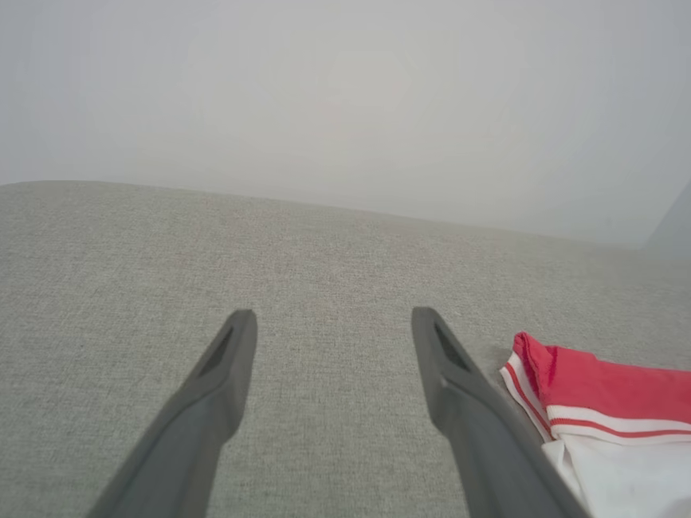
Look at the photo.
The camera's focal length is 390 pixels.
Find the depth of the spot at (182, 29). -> The spot at (182, 29) sits about 18.7 in away.
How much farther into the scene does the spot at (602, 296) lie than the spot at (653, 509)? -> by 6.3 in
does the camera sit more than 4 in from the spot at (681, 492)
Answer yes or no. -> Yes.
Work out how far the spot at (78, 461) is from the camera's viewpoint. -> About 6.7 in.
